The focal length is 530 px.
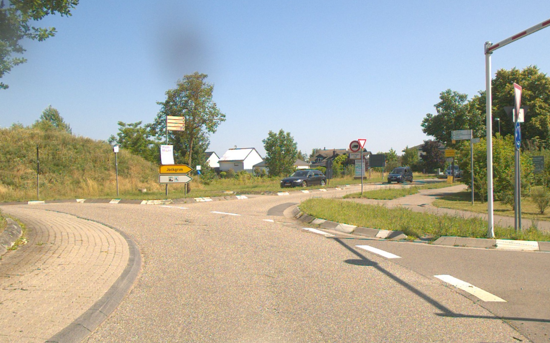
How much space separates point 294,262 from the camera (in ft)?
27.9

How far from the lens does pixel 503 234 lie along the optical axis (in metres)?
11.6

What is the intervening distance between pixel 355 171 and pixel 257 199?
41.6 meters

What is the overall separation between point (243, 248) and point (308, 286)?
350cm

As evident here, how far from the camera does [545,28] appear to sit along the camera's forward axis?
29.6 feet

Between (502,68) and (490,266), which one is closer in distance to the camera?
(490,266)

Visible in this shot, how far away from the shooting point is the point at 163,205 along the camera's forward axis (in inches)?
815

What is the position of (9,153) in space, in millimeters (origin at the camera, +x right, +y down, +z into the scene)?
(-17946, -1180, 36196)

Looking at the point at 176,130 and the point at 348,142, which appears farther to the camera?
the point at 348,142

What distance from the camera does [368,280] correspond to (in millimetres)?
7152

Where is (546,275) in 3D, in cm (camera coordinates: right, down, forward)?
(383, 140, 748)

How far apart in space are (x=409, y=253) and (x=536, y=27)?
4.38 metres

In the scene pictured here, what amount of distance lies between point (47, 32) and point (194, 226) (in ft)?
24.0

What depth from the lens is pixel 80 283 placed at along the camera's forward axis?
6543 millimetres

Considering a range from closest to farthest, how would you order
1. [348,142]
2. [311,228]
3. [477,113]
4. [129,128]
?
[311,228] < [348,142] < [477,113] < [129,128]

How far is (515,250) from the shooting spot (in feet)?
32.6

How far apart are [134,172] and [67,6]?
34.3 meters

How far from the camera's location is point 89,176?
3676 cm

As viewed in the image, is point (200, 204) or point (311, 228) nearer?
point (311, 228)

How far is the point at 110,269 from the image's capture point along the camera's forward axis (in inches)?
292

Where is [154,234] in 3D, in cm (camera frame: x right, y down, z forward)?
(-266, 133, 1177)

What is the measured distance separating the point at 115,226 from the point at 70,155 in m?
26.8

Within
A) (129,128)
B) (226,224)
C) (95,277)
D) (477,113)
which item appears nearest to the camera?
(95,277)
